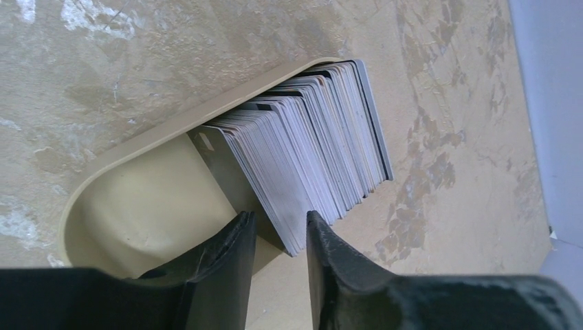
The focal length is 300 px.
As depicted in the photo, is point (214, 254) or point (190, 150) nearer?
point (214, 254)

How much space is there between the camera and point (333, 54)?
0.23 meters

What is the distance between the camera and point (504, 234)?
0.51 metres

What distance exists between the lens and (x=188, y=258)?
8.4 centimetres

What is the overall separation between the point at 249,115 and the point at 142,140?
5.6cm

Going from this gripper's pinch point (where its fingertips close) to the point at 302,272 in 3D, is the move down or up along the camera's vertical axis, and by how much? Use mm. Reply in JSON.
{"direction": "down", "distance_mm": 69}

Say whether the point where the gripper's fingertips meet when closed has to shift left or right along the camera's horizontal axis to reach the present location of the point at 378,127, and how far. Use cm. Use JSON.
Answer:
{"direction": "right", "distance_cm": 5.8}

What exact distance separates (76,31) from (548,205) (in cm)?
81.4

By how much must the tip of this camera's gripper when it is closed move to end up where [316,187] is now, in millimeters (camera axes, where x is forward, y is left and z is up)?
(22, -20, 14)

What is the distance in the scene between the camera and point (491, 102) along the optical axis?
1.219 feet

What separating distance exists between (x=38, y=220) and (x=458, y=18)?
37.8cm

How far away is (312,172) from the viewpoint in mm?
165

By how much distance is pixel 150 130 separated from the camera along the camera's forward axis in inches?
6.45

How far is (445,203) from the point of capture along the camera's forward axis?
1.211 ft

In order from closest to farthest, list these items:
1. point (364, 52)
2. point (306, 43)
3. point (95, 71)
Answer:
point (95, 71), point (306, 43), point (364, 52)

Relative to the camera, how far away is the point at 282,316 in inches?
10.36

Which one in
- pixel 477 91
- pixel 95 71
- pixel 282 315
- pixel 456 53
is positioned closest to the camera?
pixel 95 71

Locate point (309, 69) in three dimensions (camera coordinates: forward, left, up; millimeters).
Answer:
(167, -8, 56)

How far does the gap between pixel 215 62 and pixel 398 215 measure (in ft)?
0.80

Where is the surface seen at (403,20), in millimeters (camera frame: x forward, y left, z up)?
(256, -94, 129)

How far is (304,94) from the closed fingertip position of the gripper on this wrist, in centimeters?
6.3

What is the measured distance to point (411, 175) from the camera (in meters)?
0.32

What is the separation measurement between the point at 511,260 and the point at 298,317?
0.50 meters

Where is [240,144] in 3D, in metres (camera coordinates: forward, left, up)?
(0.137, 0.026, 0.011)

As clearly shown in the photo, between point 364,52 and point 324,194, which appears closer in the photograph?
point 324,194

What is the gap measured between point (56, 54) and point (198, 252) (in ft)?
0.42
